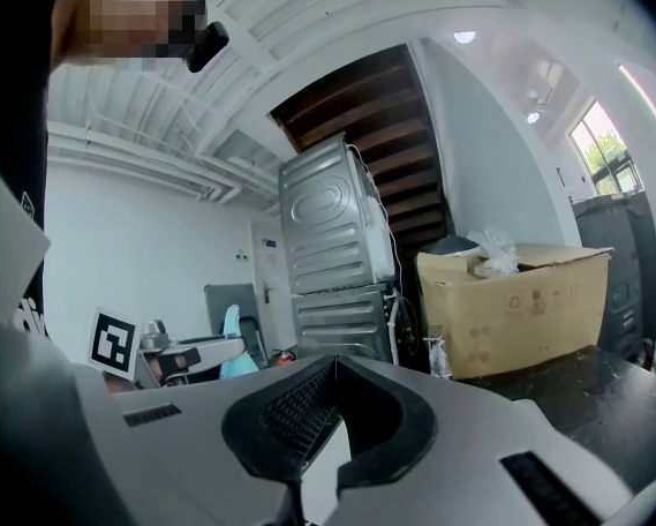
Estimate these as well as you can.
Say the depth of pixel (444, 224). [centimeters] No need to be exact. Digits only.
191

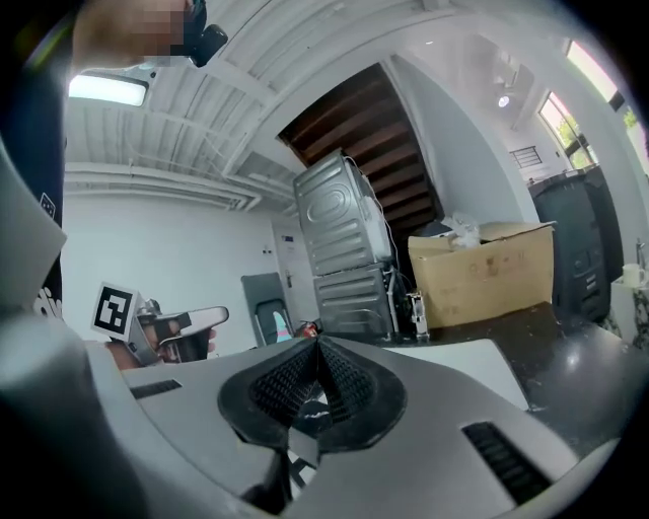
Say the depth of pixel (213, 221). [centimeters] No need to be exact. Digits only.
186

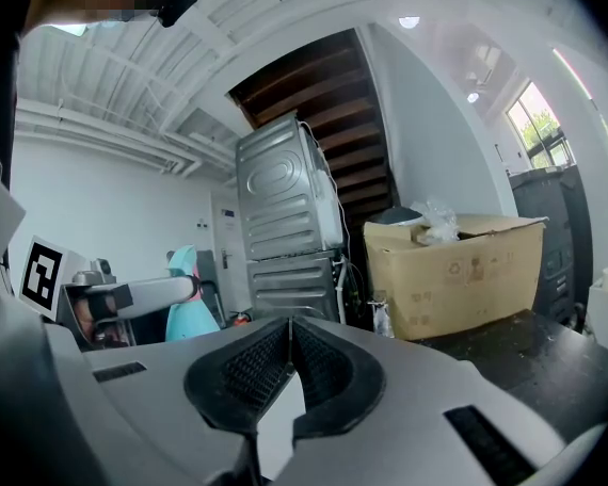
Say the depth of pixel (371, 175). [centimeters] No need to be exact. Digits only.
182

